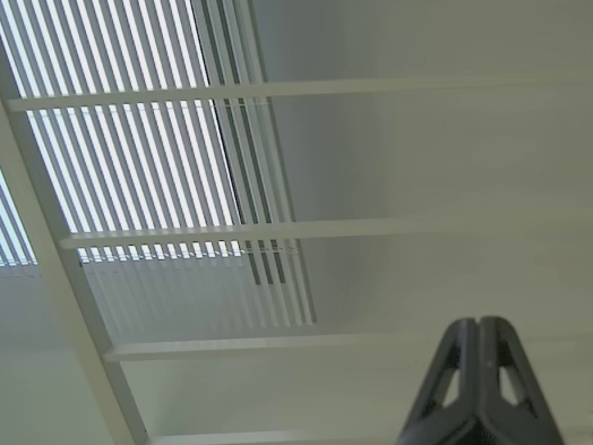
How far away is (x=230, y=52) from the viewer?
0.92 meters

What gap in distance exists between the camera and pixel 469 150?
0.96 metres

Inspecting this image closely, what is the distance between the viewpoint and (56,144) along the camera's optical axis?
3.232ft

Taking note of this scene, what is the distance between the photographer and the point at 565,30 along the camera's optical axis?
0.85 m

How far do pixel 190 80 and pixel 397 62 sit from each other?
32.2 cm

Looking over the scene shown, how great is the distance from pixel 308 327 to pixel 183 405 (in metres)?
0.27

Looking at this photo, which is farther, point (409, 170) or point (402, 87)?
point (409, 170)

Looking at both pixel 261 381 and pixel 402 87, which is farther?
pixel 261 381

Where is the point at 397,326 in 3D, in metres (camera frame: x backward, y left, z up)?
(-1.093, -0.196, -0.208)

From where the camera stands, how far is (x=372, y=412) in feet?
3.25

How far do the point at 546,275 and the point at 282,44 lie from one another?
619 mm

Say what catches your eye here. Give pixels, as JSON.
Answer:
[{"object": "white barred railing", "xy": [303, 83]}]

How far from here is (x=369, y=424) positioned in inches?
38.65

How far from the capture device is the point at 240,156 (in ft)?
3.14

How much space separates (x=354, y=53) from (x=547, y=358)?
633 millimetres

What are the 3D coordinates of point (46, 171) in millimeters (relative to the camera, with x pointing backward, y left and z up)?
(-927, 344, 67)

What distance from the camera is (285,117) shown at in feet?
3.34

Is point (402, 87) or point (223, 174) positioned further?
point (223, 174)
